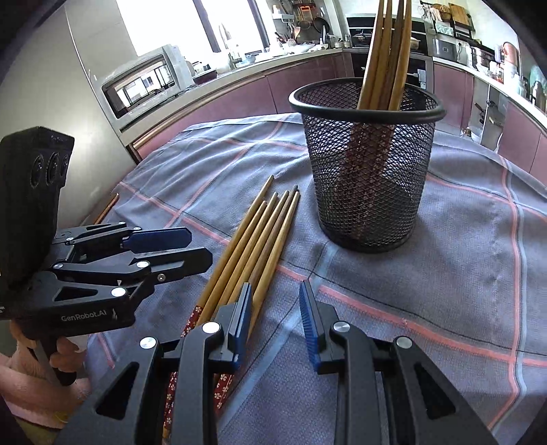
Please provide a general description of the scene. A black gripper reaches over a table covered with a striped cloth, on which a bundle of slender sticks lies beside a black mesh container holding more sticks. A person's hand is partly visible at the left edge. In the background is a kitchen with counters, cabinets and a microwave.
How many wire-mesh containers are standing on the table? There is one wire-mesh container on the table.
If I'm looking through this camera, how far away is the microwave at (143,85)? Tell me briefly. Looks like 538 millimeters.
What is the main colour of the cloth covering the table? The cloth is mainly greyish blue.
